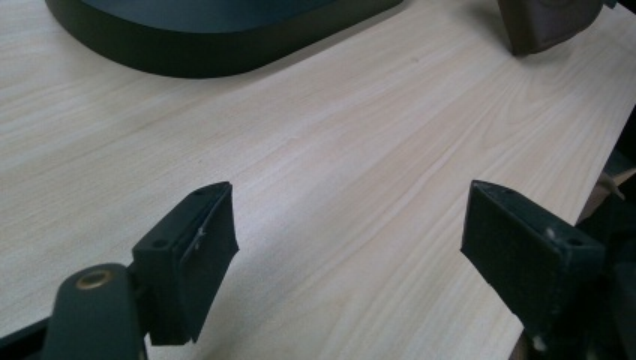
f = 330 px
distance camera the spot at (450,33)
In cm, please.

27.3

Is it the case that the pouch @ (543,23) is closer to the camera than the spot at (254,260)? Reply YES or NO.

NO.

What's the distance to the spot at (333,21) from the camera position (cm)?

21.6

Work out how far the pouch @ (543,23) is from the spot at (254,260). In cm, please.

29.1

